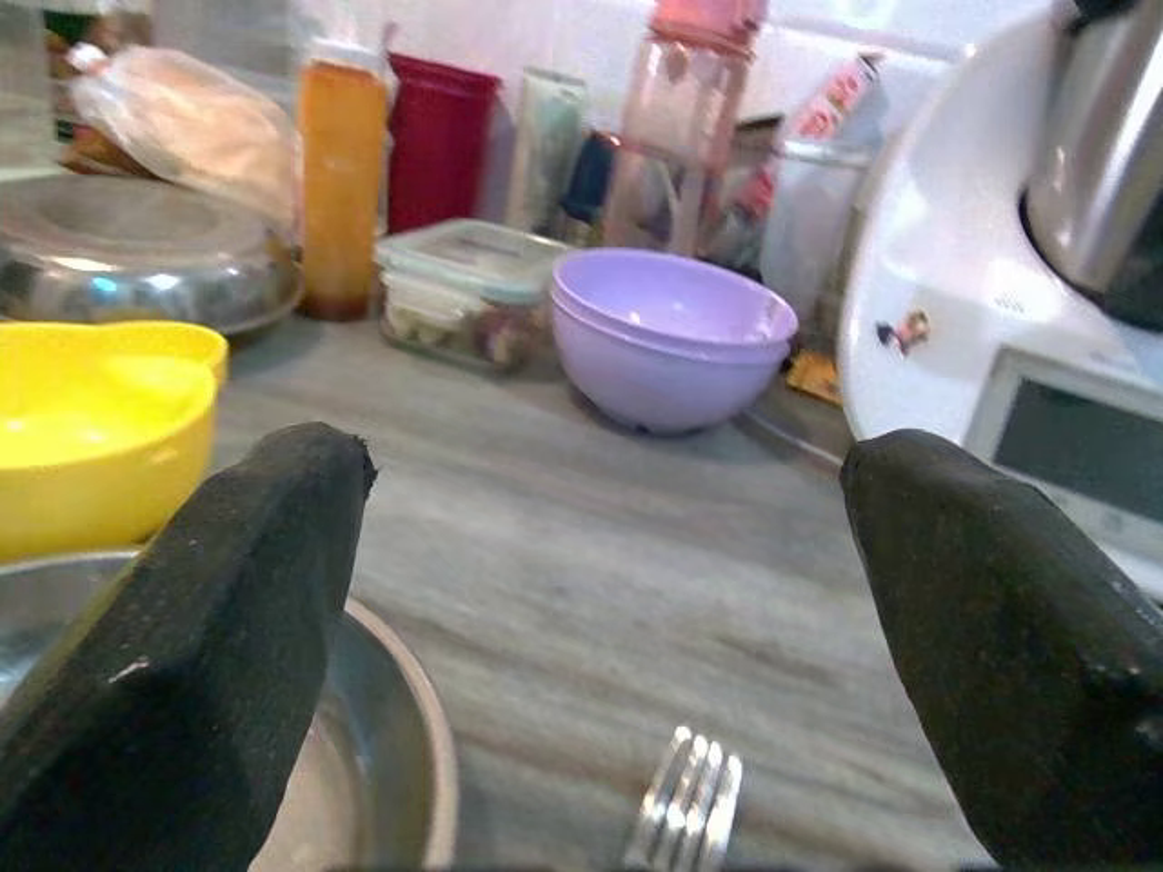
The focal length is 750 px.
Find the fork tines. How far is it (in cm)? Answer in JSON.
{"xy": [689, 800], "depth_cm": 21.0}
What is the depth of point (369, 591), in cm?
26.0
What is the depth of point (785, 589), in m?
0.31
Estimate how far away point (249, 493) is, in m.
0.07
